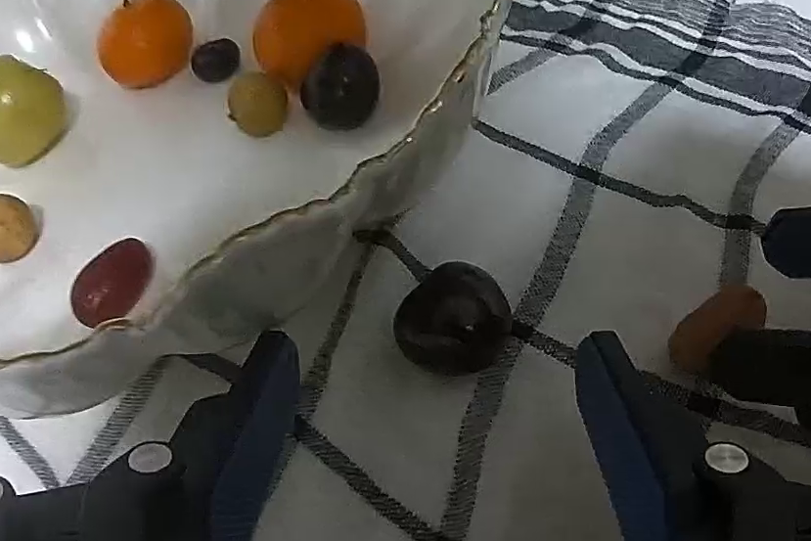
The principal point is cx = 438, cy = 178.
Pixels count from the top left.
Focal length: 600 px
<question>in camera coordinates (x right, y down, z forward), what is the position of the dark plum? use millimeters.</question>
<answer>(4, 31, 141)</answer>
